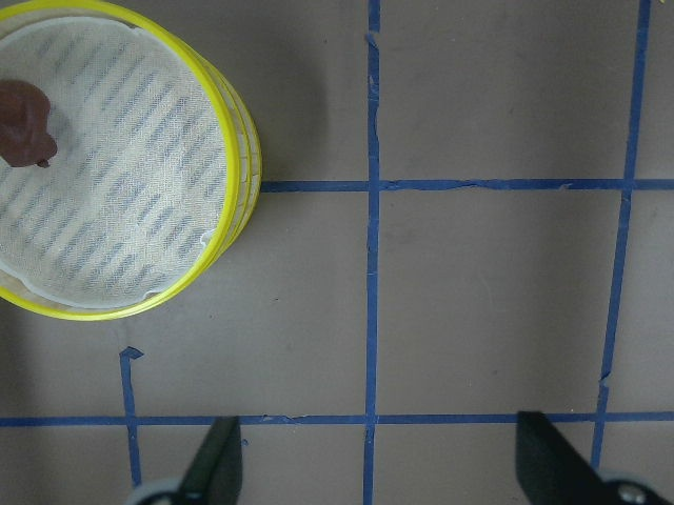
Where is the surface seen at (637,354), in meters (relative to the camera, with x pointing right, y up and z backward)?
(0.298, -0.101, -0.487)

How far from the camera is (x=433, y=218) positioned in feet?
1.511

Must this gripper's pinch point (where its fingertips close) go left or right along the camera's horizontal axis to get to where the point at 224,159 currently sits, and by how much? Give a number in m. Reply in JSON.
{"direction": "left", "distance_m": 0.096}

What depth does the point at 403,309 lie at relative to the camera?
1.568 ft

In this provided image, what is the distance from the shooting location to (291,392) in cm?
49.5

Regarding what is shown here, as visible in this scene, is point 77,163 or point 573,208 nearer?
point 77,163

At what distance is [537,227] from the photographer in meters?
0.462

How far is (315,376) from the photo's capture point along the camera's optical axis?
1.612 ft

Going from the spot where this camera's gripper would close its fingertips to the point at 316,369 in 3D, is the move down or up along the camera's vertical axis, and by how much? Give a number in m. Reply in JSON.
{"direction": "down", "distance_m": 0.060}

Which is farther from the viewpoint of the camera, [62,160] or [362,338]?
[362,338]

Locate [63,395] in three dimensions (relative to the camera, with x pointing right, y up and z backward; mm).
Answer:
(-280, -145, -497)

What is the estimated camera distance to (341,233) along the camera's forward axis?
46.3 cm

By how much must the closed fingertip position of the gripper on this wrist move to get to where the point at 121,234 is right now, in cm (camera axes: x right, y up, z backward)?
(-17.8, 7.2, -21.5)

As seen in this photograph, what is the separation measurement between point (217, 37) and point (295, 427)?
0.381 m

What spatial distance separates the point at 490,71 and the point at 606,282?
0.756ft

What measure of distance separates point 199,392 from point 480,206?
332 mm

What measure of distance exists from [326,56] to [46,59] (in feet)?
0.715

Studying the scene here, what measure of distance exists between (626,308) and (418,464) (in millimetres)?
260

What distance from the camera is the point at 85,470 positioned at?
51.3 cm

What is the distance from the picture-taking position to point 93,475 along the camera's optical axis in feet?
1.688

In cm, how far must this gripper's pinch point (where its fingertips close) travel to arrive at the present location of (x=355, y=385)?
34.2

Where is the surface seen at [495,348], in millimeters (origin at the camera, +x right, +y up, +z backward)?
(155, -96, -486)

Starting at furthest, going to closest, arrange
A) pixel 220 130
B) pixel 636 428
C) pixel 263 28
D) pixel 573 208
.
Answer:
pixel 636 428, pixel 573 208, pixel 263 28, pixel 220 130

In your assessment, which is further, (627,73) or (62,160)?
(627,73)

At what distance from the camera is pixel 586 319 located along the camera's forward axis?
0.480m

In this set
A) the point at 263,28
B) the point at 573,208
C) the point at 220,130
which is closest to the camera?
the point at 220,130

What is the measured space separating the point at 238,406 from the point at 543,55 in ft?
1.447
